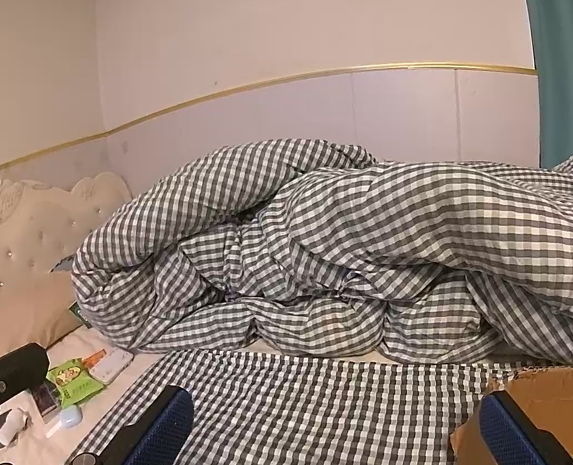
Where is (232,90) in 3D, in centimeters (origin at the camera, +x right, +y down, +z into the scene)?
(-25.0, -63.1, 142.9)

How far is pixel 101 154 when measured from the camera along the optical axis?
171.3 centimetres

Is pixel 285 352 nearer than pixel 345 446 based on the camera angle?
No

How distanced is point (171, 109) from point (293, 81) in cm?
62.5

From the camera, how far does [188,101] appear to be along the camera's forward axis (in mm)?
1518

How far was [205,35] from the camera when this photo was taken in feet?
4.54

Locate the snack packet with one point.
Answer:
[73, 379]

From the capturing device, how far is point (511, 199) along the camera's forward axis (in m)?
0.36

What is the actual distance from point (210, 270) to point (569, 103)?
1.45 m

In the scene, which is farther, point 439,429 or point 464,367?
point 464,367

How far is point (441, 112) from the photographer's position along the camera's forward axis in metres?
1.18

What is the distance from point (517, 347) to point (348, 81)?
1.17 metres

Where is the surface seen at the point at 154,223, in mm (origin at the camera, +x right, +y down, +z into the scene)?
(-242, -23, 605)

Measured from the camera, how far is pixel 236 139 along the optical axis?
4.930 ft

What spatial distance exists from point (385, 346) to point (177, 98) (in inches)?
58.05

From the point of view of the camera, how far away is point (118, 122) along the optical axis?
5.559 feet

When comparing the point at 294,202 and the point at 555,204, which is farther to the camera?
the point at 294,202

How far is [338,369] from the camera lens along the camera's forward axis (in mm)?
550
